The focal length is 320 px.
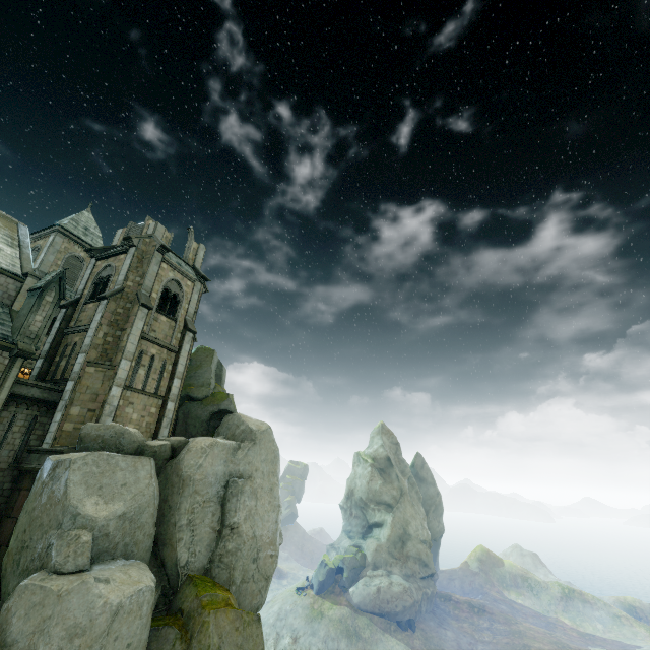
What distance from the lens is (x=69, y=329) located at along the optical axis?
71.2 feet

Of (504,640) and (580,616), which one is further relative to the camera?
(580,616)

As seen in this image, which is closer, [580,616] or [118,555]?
[118,555]

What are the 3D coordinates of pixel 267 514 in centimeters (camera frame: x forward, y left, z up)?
(2114, 373, -1232)

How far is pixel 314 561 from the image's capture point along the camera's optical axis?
77.9 meters

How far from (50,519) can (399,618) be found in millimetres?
49090

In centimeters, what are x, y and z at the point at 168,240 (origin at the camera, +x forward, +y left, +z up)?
(2564, 1238, 669)

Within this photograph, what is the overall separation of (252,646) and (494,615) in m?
56.9

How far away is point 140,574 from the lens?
13234 millimetres

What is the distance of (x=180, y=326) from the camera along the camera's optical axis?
24750 mm

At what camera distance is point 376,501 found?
2334 inches

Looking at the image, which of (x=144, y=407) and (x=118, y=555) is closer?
(x=118, y=555)

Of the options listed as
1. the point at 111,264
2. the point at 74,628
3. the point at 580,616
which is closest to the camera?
the point at 74,628

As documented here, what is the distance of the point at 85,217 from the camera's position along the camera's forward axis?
117 ft

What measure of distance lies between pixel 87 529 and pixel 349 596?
47.1 meters

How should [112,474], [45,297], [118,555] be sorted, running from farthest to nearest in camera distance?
1. [45,297]
2. [112,474]
3. [118,555]

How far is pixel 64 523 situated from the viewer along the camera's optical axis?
13.3 m

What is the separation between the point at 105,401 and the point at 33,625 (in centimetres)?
998

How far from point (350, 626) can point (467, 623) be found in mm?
19526

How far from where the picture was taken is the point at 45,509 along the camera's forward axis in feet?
45.7

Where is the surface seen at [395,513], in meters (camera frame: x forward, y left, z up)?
(56.66, -12.31, -32.84)

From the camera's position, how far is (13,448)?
16.7 m

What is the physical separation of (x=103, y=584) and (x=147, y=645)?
376cm
